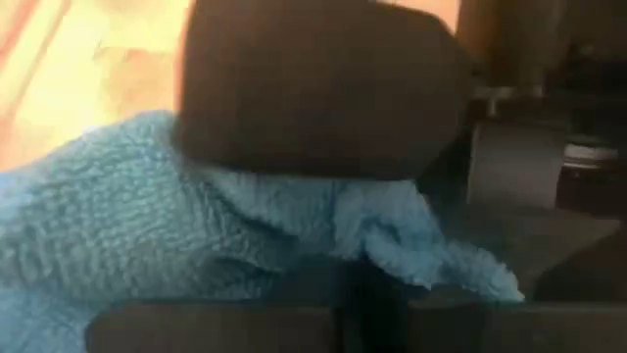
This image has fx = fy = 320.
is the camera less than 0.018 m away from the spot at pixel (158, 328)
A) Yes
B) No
B) No
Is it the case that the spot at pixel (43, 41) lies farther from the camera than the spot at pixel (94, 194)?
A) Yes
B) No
A) Yes
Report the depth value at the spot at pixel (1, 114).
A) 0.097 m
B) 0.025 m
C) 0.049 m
A) 0.097 m
